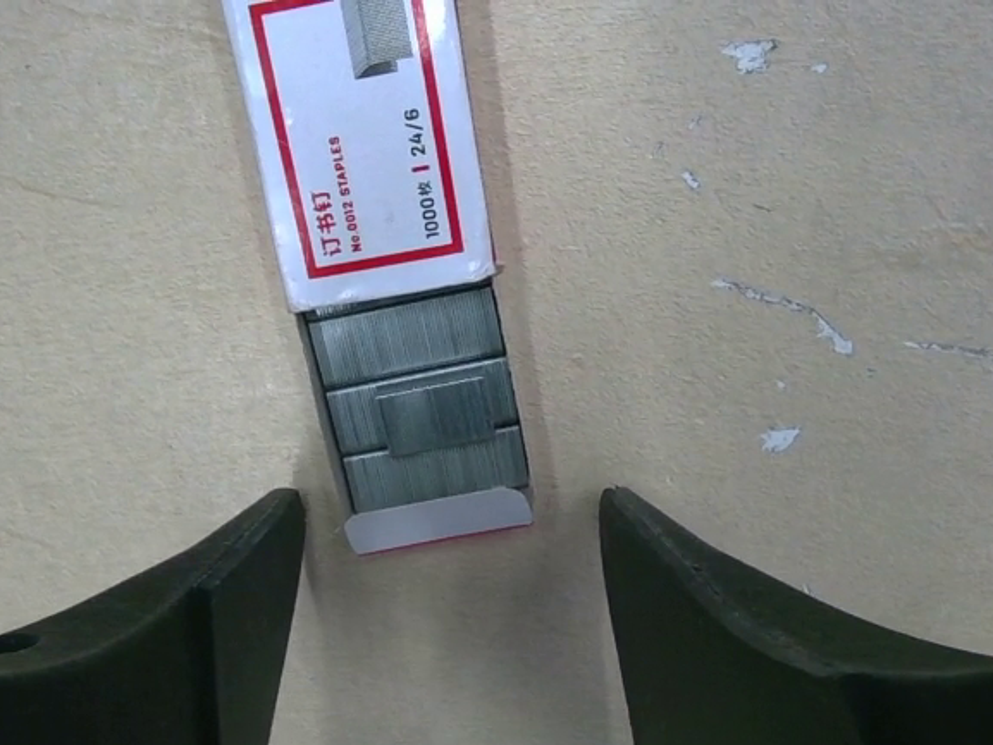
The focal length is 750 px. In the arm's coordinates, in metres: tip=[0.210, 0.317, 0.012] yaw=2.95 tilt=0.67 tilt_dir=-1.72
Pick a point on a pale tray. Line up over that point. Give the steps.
Pale tray: pixel (436, 522)
Where the gripper would land: (450, 501)
Gap right in the image ~ -0.003 m
Gap up in the image ~ -0.005 m
Image right, in the arm's axes = (cos(yaw), sin(yaw)) = (cos(2.95), sin(2.95)) = (-0.982, 0.190)
Image up, in the arm's axes = (-sin(yaw), cos(yaw)) = (-0.190, -0.982)
Move = gap right * image right + gap up * image up = -0.003 * (-0.982, 0.190) + (-0.005) * (-0.190, -0.982) = (0.004, 0.004) m
Goal = tip + move = (0.210, 0.317) + (0.004, 0.004) = (0.214, 0.321) m
Distance to move = sqrt(0.004**2 + 0.004**2) = 0.006 m
Lined up to begin with (within 0.02 m)? 0.006 < 0.02, so yes
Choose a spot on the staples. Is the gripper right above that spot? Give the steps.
Staples: pixel (417, 384)
Where the gripper would land: (450, 501)
Gap right in the image ~ -0.006 m
Gap up in the image ~ 0.024 m
Image right, in the arm's axes = (cos(yaw), sin(yaw)) = (cos(2.95), sin(2.95)) = (-0.982, 0.190)
Image up, in the arm's axes = (-sin(yaw), cos(yaw)) = (-0.190, -0.982)
Move = gap right * image right + gap up * image up = -0.006 * (-0.982, 0.190) + 0.024 * (-0.190, -0.982) = (0.001, -0.025) m
Goal = tip + move = (0.210, 0.317) + (0.001, -0.025) = (0.211, 0.292) m
Distance to move = sqrt(0.001**2 + (-0.025)**2) = 0.025 m
Lined up (within 0.02 m)? 0.025 >= 0.02, so no
